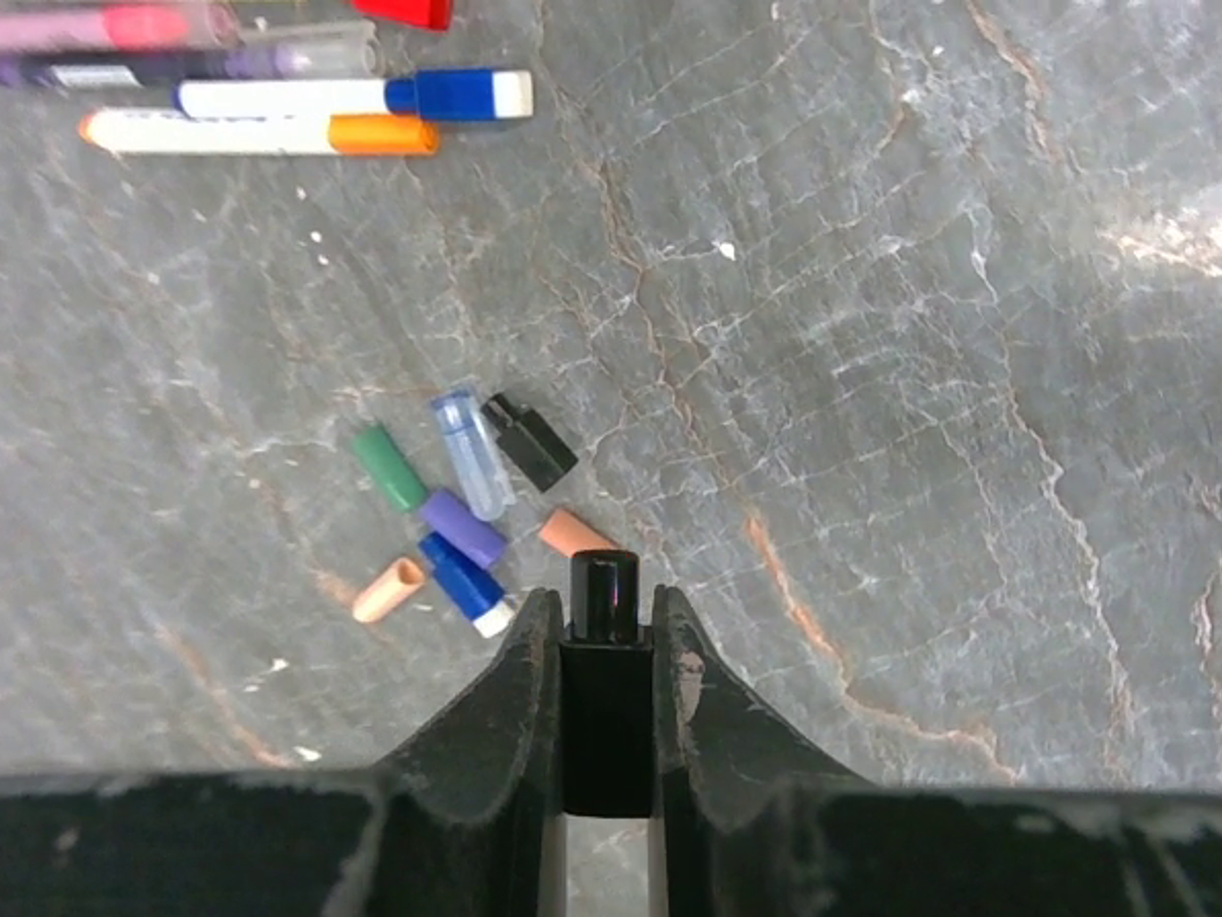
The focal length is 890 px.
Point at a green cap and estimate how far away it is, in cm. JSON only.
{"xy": [376, 450], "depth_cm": 29.8}
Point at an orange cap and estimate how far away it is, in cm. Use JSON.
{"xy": [357, 134], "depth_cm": 24.9}
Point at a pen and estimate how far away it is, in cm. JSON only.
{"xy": [443, 93], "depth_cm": 23.6}
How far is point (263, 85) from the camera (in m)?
0.254
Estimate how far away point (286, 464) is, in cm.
32.4
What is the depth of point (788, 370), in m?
0.251
